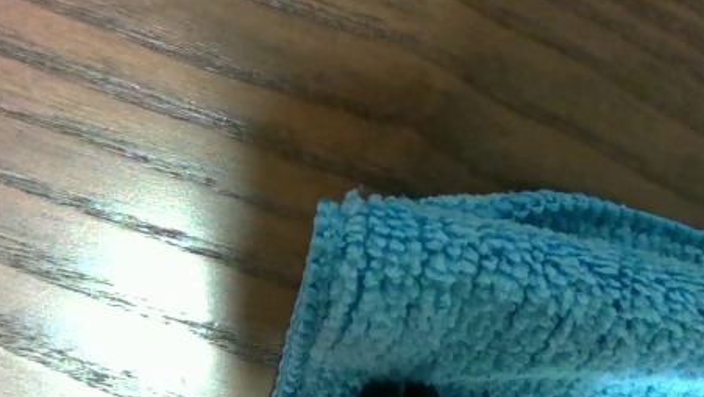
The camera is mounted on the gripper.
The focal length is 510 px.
1. Let me know the depth of point (556, 50). Tell me briefly.
Its depth is about 81 mm.
2. please estimate depth for point (614, 36)
Tell me briefly.
Depth: 81 mm.
3. If I'm looking through this camera, how far away is point (681, 268)? Tell me briefly.
84 mm, roughly.
